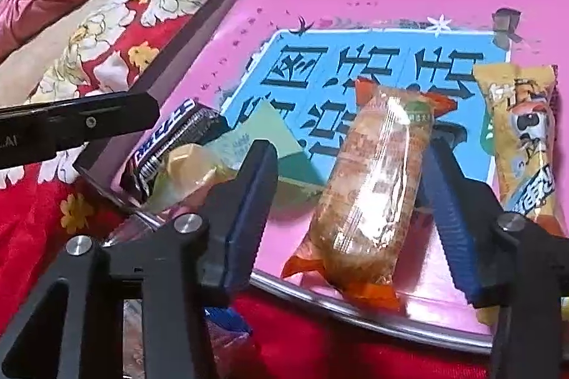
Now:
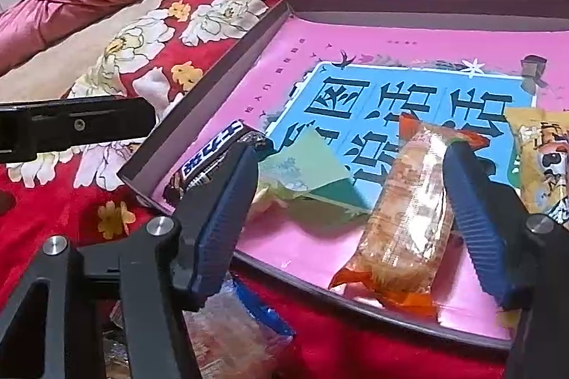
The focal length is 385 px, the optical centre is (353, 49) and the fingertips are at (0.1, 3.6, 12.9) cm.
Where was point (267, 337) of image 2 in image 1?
[215, 335]
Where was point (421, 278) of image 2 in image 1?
[380, 266]
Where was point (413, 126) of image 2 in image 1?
[368, 90]
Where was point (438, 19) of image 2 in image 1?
out of view
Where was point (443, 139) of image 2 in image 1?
[402, 102]
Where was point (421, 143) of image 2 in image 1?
[377, 109]
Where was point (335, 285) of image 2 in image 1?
[289, 274]
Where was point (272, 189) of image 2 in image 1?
[220, 169]
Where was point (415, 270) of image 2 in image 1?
[372, 257]
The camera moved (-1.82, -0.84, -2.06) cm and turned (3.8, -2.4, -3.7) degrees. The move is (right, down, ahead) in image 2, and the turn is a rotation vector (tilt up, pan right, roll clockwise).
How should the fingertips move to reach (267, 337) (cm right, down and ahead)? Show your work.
Same point in image 1: (215, 335)
Lens distortion: too large to triangulate
Estimated depth ≈ 11.6 cm
Right of the camera ≈ -3.3 cm
Down from the camera ≈ 11.2 cm
From the fingertips = (right, down, depth) − fingertips = (-3.3, 11.2, 11.6) − (0.1, 3.6, 12.9) = (-3.4, 7.6, -1.3) cm
Would the fingertips close on that exact spot? no
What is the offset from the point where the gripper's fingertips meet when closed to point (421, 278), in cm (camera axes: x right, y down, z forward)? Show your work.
Same point in image 1: (380, 266)
Lens distortion: too large to triangulate
Estimated depth ≈ 13.3 cm
Right of the camera ≈ 2.7 cm
Down from the camera ≈ 9.2 cm
From the fingertips = (right, down, depth) − fingertips = (2.7, 9.2, 13.3) − (0.1, 3.6, 12.9) = (2.6, 5.6, 0.4) cm
Would the fingertips close on that exact spot? no
